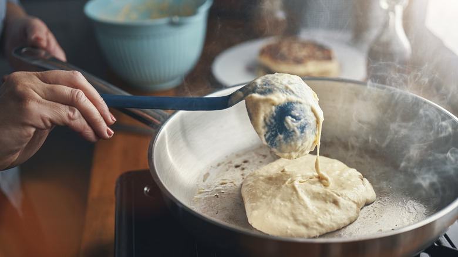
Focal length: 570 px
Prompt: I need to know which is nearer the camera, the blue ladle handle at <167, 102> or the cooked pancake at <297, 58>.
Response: Going with the blue ladle handle.

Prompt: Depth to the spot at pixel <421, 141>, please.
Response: Roughly 620mm.

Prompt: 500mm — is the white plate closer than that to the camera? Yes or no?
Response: No.

